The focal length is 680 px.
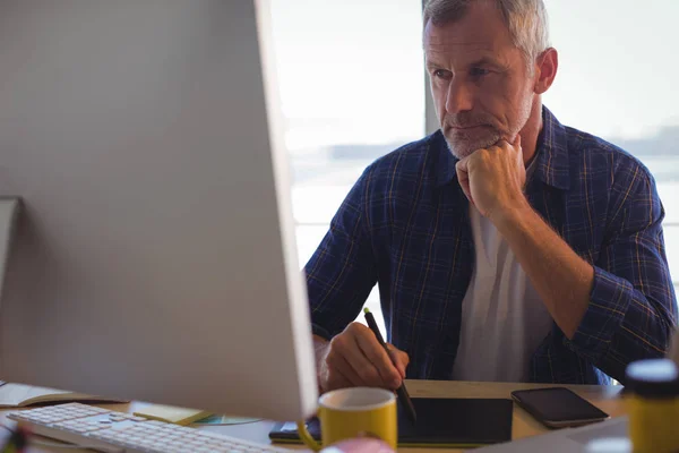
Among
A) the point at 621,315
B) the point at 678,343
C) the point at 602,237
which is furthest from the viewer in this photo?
the point at 602,237

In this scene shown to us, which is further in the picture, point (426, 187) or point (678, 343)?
point (426, 187)

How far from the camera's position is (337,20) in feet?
9.58

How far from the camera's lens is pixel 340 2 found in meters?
2.89

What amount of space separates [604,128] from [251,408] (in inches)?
101

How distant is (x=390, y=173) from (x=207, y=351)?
1043 mm

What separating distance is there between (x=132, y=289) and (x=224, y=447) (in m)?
0.22

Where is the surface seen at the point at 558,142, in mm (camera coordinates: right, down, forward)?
(510, -196, 1593)

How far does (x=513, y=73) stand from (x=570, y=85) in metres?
1.35

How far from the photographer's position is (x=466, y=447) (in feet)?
2.77

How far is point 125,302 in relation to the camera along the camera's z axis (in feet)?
2.28

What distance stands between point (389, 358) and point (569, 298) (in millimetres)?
412

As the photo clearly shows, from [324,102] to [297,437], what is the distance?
7.61 ft

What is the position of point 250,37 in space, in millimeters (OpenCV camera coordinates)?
(-75, -159, 576)

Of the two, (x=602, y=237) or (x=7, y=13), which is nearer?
(x=7, y=13)

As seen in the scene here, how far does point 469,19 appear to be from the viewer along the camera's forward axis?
1.47 meters

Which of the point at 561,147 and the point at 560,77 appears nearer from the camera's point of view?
the point at 561,147

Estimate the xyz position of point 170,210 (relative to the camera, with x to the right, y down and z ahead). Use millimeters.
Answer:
(-161, -16, 650)

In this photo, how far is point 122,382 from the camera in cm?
72

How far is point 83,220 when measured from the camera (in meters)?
0.71

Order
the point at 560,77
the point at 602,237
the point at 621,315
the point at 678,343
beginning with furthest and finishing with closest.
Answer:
the point at 560,77 → the point at 602,237 → the point at 621,315 → the point at 678,343

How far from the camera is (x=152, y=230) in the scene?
0.66 metres

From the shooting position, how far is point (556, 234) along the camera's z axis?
1323mm
